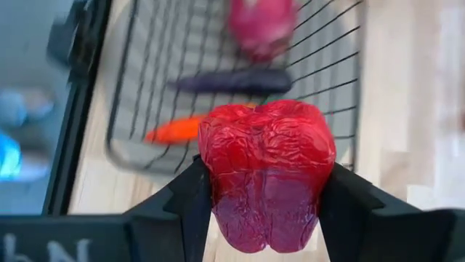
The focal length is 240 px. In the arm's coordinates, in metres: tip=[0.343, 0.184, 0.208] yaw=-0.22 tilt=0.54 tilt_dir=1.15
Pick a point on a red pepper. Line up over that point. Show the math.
Red pepper: pixel (267, 148)
Spot straight below the gripper: (253, 171)
Error right in the image ≈ -0.002 m
Error up in the image ≈ 0.008 m
Image right, in the arm's axes = (cos(yaw), sin(yaw)) = (cos(-0.22), sin(-0.22)) = (0.976, -0.218)
Image up, in the arm's axes = (-sin(yaw), cos(yaw)) = (0.218, 0.976)
Move = error right · image right + error up · image up = -0.002 · (0.976, -0.218) + 0.008 · (0.218, 0.976) = (0.000, 0.008) m
New position = tip + move = (0.343, 0.184) + (0.000, 0.008) = (0.343, 0.192) m
Distance to move = √(0.000² + 0.008²) = 0.008 m
Lined up already (within 0.02 m)? 0.008 < 0.02, so yes
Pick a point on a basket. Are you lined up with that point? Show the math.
Basket: pixel (179, 44)
Spot straight below the gripper: (253, 171)
Error right in the image ≈ -0.060 m
Error up in the image ≈ 0.176 m
Image right, in the arm's axes = (cos(yaw), sin(yaw)) = (cos(-0.22), sin(-0.22)) = (0.976, -0.218)
Image up, in the arm's axes = (-sin(yaw), cos(yaw)) = (0.218, 0.976)
Move = error right · image right + error up · image up = -0.060 · (0.976, -0.218) + 0.176 · (0.218, 0.976) = (-0.020, 0.185) m
New position = tip + move = (0.343, 0.184) + (-0.020, 0.185) = (0.323, 0.369) m
Distance to move = √((-0.020)² + 0.185²) = 0.186 m
Lined up (within 0.02 m)? 0.186 ≥ 0.02, so no
